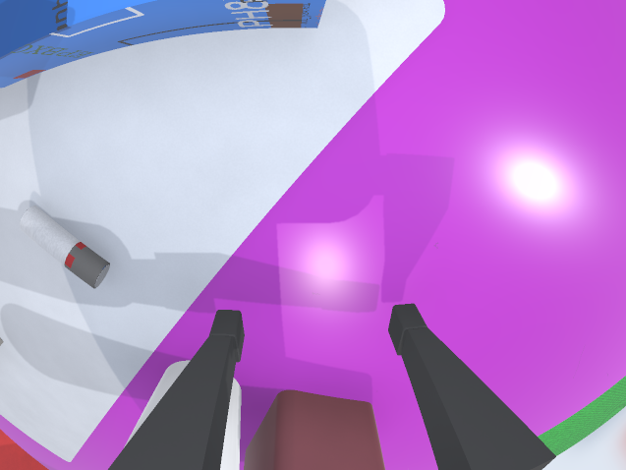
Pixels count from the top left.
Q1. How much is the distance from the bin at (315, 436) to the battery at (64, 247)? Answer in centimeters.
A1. The distance is about 15.3 centimeters.

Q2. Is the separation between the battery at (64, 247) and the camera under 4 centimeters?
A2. No

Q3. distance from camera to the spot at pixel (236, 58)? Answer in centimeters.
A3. 9.2 centimeters from the camera.

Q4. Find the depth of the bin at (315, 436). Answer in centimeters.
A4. The camera is 13.7 centimeters from the bin at (315, 436).

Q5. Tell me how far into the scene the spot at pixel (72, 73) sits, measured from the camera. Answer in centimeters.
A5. The spot at pixel (72, 73) sits about 8.6 centimeters away.

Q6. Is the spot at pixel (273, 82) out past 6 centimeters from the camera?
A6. Yes

